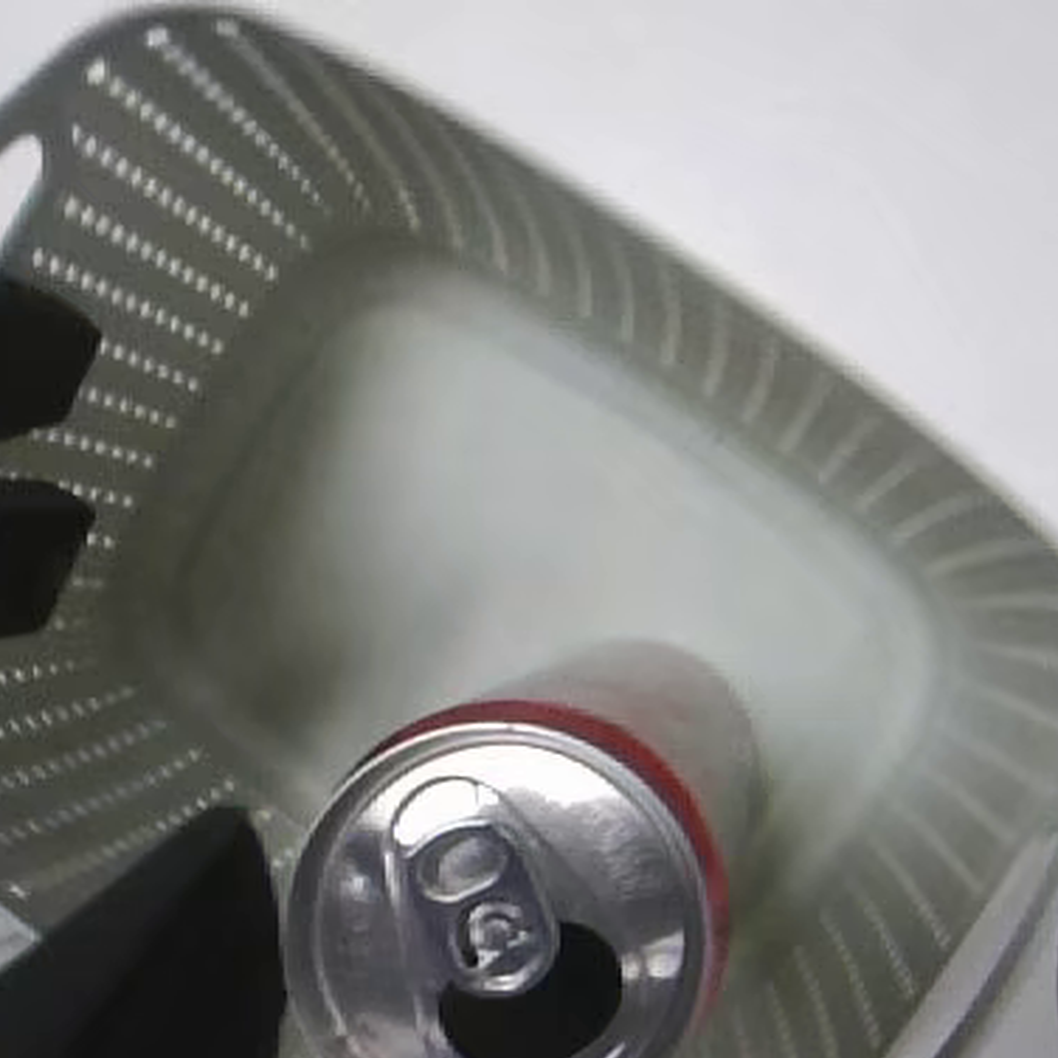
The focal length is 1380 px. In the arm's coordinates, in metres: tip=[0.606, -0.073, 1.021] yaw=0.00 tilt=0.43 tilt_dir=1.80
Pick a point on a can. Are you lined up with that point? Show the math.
Can: pixel (519, 932)
Spot straight below the gripper: (708, 830)
Error right in the picture ≈ -0.023 m
Error up in the picture ≈ -0.012 m
Picture right, in the arm's axes = (cos(yaw), sin(yaw)) = (cos(0.00), sin(0.00)) = (1.000, 0.000)
Picture up, in the arm's axes = (-sin(yaw), cos(yaw)) = (0.000, 1.000)
Move = error right × picture right + error up × picture up = -0.023 × (1.000, 0.000) + (-0.012) × (0.000, 1.000) = (-0.023, -0.012) m
Target = tip + move = (0.606, -0.073) + (-0.023, -0.012) = (0.583, -0.085) m
Distance to move = √((-0.023)² + (-0.012)²) = 0.026 m
Lined up (within 0.02 m)? 0.026 ≥ 0.02, so no
